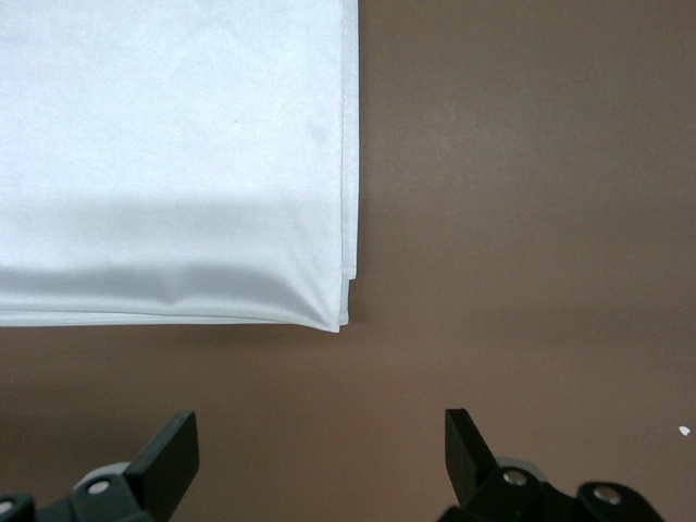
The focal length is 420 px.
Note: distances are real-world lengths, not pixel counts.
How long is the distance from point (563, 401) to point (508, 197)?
0.185 m

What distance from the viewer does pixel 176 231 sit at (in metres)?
0.322

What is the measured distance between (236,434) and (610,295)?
335 mm

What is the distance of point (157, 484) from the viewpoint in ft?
0.384

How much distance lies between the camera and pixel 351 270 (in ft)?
1.078

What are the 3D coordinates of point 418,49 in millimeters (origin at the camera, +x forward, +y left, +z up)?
(309, -50, 157)

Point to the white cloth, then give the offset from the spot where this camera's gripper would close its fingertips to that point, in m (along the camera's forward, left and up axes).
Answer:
(175,152), offset (0.151, 0.121, 0.142)

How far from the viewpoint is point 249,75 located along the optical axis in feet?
1.002

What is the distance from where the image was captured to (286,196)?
31.8cm

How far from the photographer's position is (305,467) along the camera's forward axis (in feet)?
1.201

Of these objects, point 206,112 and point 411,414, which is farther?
point 411,414

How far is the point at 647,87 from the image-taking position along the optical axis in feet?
1.039

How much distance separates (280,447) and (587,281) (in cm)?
29.4

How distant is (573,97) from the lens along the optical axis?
317 millimetres

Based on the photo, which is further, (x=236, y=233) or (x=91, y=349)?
(x=91, y=349)

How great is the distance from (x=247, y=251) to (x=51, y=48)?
202 millimetres

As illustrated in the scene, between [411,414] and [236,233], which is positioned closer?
[236,233]

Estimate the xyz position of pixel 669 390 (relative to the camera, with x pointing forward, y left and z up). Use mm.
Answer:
(361, -277, -111)
